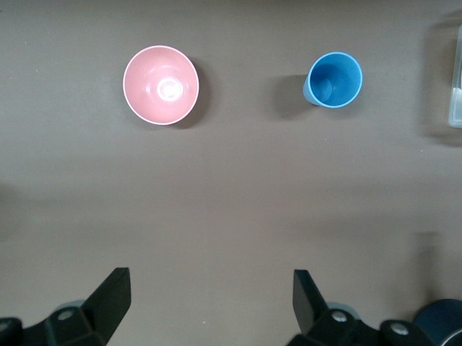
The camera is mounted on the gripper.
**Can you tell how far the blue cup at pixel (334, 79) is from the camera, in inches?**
roughly 19.8 inches

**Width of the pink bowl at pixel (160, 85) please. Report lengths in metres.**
roughly 0.133 metres

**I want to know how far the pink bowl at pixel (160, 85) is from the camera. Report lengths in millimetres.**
roughly 531 millimetres

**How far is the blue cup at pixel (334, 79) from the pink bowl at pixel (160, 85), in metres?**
roughly 0.323 metres

